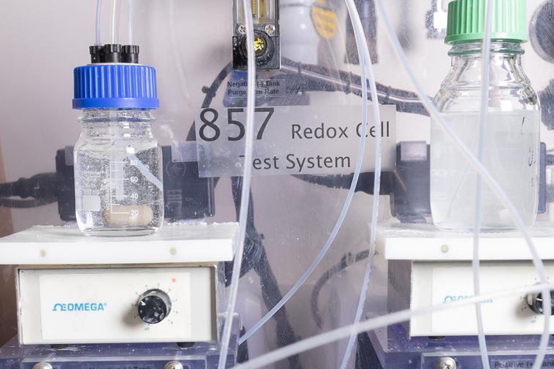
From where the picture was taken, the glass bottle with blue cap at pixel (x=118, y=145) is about 83.5 centimeters away.
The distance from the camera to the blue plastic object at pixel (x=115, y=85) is 76.8 centimeters.
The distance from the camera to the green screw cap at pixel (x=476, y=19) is 78.3 centimeters.
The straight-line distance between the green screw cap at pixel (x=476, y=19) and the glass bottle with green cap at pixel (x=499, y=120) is 8.1 centimeters.
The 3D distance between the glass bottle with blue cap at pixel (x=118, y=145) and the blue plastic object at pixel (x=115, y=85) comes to 7.2 centimeters.
